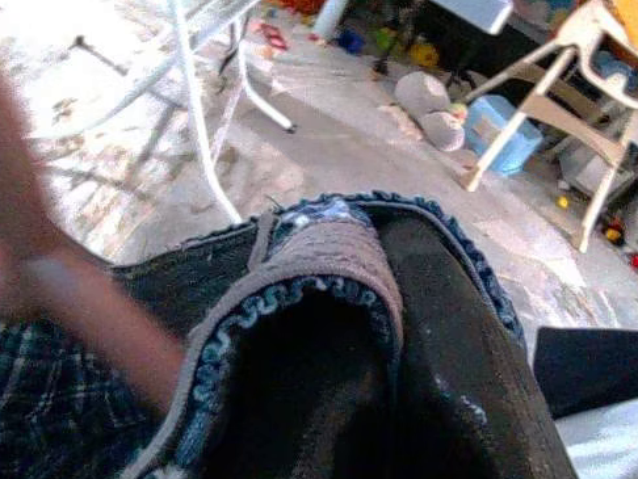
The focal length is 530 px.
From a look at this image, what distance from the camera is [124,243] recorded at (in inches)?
41.75

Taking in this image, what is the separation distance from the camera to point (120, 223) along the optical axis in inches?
42.80

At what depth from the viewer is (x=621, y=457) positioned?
0.344 m

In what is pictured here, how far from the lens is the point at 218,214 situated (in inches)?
47.90

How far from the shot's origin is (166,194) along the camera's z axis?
119.1 cm

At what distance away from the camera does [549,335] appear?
403 millimetres

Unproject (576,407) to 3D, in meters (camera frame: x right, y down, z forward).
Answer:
(0.189, 0.123, 0.377)

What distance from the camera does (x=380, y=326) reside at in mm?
59

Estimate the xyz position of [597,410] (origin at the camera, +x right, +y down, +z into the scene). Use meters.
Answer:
(0.198, 0.121, 0.365)

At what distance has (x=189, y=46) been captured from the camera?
3.145 ft

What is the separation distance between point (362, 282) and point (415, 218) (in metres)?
0.037

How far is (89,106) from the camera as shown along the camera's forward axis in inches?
49.80

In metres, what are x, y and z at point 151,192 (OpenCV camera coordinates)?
(-0.361, -0.103, 1.176)
